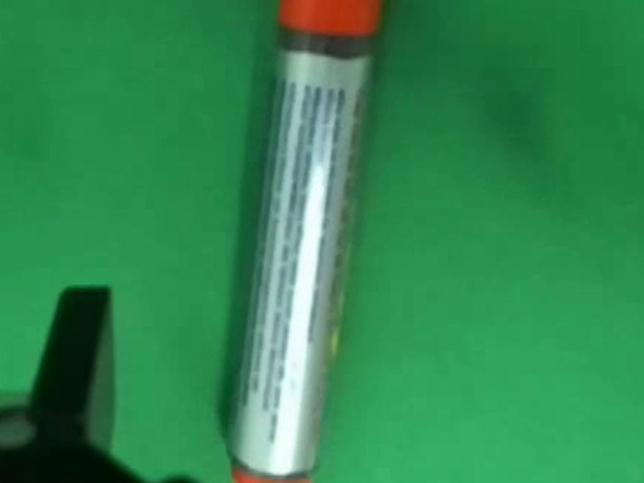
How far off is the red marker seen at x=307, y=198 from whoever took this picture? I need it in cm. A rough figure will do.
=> 20 centimeters.
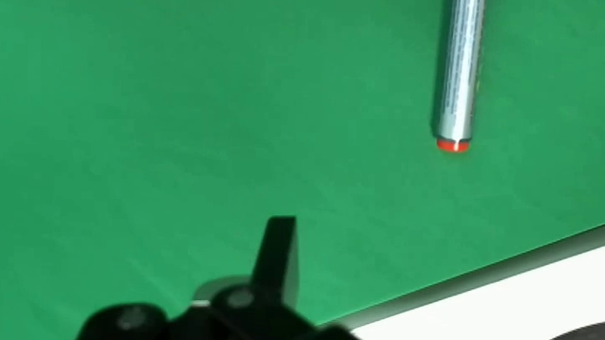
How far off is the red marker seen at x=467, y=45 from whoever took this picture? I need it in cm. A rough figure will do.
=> 29 centimeters.
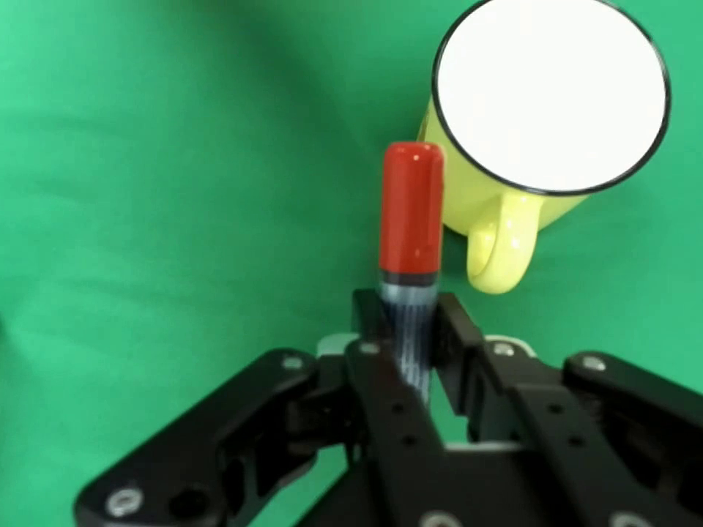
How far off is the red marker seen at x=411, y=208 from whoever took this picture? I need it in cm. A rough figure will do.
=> 16 centimeters.
